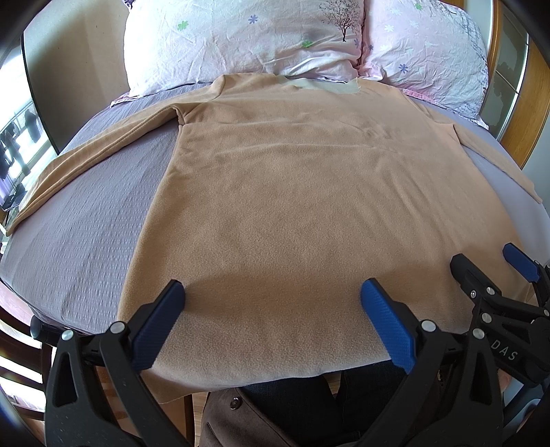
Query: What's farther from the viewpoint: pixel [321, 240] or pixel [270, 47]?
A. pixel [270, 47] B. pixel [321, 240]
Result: A
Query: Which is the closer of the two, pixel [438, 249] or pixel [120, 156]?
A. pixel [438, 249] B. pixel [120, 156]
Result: A
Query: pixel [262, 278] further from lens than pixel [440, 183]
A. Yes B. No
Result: B
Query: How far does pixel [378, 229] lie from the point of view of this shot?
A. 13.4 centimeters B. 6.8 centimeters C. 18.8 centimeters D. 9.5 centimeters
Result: A
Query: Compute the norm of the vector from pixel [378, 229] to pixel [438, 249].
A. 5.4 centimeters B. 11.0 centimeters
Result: A
